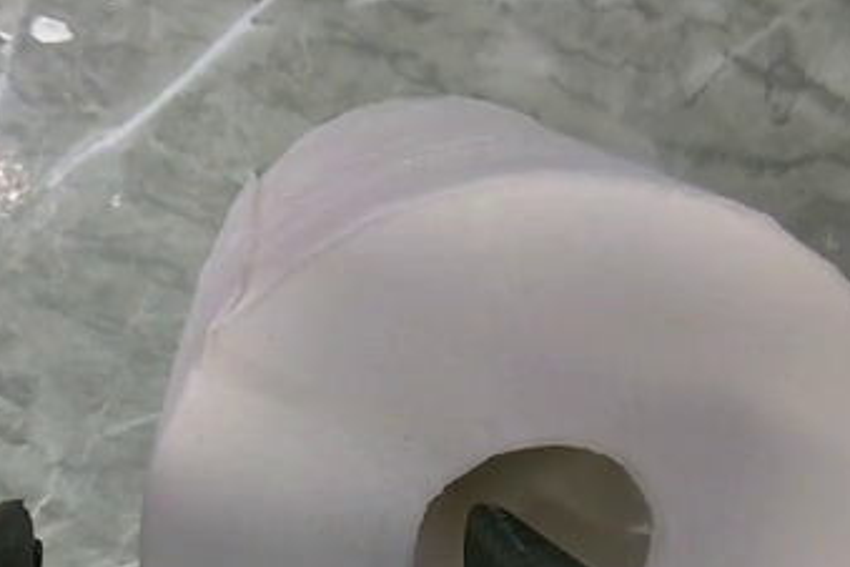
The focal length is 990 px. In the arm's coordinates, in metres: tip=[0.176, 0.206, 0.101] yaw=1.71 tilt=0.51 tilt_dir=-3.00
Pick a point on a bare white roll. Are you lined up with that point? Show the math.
Bare white roll: pixel (445, 289)
Spot straight below the gripper: (247, 530)
Error right in the picture ~ 0.027 m
Error up in the picture ~ 0.041 m
Picture right, in the arm's axes = (cos(yaw), sin(yaw)) = (cos(1.71), sin(1.71)) = (-0.139, 0.990)
Picture up, in the arm's axes = (-sin(yaw), cos(yaw)) = (-0.990, -0.139)
Move = error right * picture right + error up * picture up = 0.027 * (-0.139, 0.990) + 0.041 * (-0.990, -0.139) = (-0.044, 0.021) m
Target = tip + move = (0.176, 0.206) + (-0.044, 0.021) = (0.132, 0.227) m
Length of the move = sqrt((-0.044)**2 + 0.021**2) = 0.049 m
Lined up (within 0.02 m)? 0.049 >= 0.02, so no
